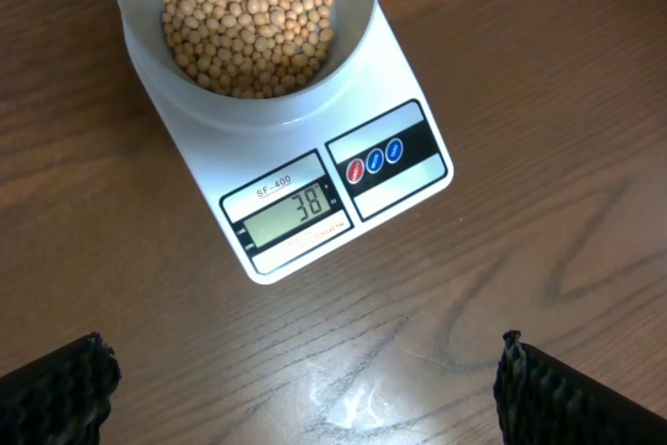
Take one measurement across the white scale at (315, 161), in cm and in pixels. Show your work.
Actual size ≈ 15.0 cm
Opposite edges: (180, 150), (393, 35)
Apparent size = √((393 − 180)² + (150 − 35)²) = 242 px
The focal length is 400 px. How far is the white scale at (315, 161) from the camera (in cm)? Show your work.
Distance from the camera = focal length × actual size / apparent size = 400 × 15.0 / 242 = 24.8 cm
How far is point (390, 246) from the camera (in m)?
0.275
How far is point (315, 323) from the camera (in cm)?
26.8
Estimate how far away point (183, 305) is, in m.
0.256
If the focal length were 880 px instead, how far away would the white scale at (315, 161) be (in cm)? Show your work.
Distance from the camera = focal length × actual size / apparent size = 880 × 15.0 / 242 = 54.5 cm
